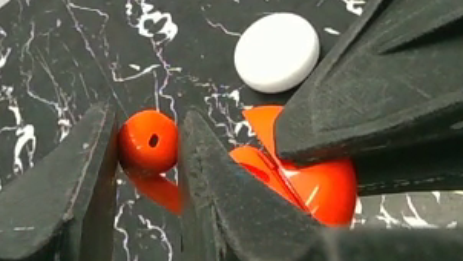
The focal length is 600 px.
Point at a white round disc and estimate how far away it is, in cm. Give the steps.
Position in the image: (276, 54)
Edges: (246, 84), (307, 23)
Span in the image = √((307 - 246)² + (84 - 23)²) = 86 px
True span ≈ 4.9 cm
Distance = focal length · true span / span in the image = 600 · 4.9 / 86 = 34.2 cm
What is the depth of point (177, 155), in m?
0.141
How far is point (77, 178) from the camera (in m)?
0.098
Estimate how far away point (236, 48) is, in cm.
35.5
